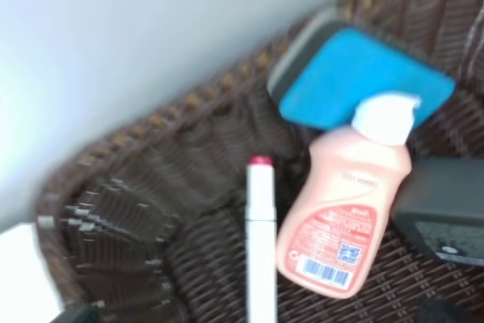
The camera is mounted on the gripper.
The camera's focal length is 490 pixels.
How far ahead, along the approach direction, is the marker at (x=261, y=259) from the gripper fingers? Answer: The marker at (x=261, y=259): 14.5 cm.
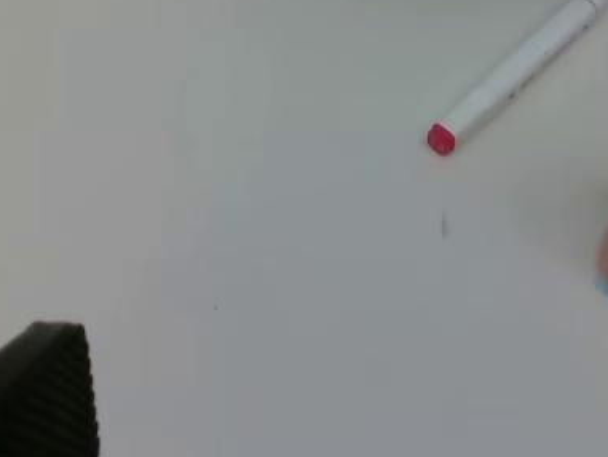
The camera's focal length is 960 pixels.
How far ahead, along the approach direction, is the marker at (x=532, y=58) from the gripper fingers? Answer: The marker at (x=532, y=58): 33.3 cm.
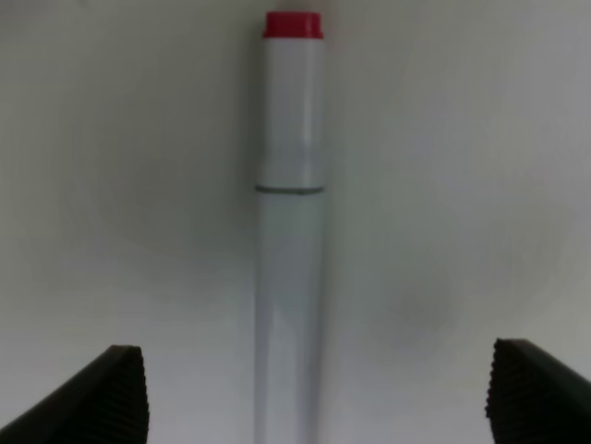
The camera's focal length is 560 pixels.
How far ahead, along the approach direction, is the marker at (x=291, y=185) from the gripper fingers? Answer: The marker at (x=291, y=185): 2.2 cm.
